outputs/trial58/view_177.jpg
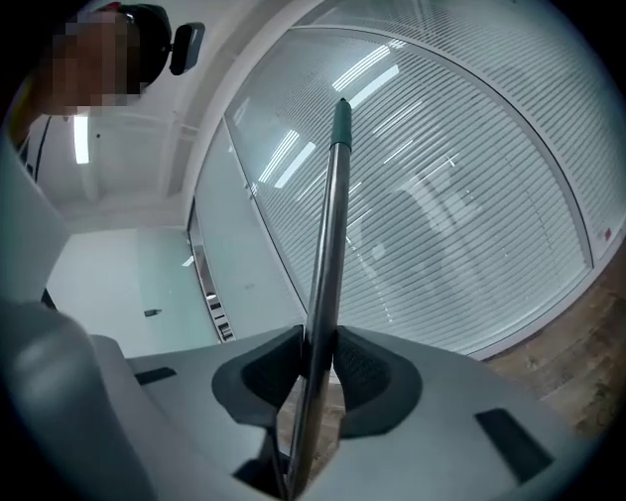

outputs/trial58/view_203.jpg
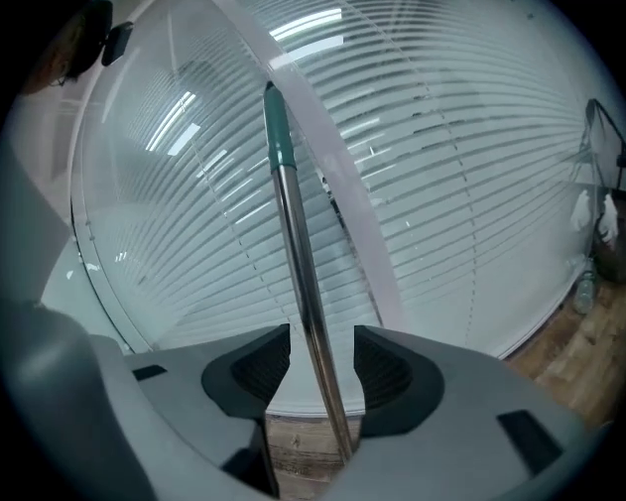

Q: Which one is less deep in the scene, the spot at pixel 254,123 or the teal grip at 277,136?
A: the teal grip at 277,136
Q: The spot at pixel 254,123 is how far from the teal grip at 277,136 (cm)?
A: approx. 9.2 centimetres
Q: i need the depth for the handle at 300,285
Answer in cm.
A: approx. 12.0 centimetres
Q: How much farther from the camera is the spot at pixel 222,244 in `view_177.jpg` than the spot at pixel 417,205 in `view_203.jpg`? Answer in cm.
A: 86.1 centimetres
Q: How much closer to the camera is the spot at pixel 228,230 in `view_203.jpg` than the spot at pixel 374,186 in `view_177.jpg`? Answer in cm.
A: 20.4 centimetres
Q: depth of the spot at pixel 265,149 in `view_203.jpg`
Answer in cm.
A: approx. 17.1 centimetres
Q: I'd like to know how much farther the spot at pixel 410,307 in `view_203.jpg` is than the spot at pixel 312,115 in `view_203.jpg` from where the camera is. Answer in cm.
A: approx. 7.2 centimetres
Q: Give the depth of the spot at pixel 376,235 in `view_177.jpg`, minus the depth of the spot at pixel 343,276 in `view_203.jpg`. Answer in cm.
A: 22.2 centimetres
